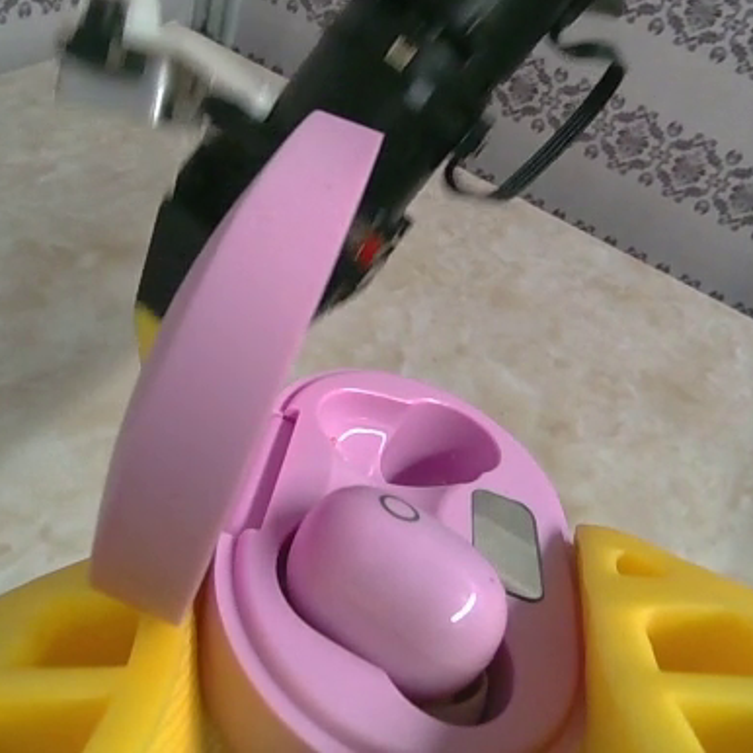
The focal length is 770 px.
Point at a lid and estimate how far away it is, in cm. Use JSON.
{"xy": [237, 322], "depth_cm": 6.0}
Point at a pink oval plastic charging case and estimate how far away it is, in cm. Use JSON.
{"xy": [223, 459], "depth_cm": 6.0}
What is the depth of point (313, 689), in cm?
6.3
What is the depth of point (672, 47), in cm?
68.4
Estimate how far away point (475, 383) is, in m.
0.515
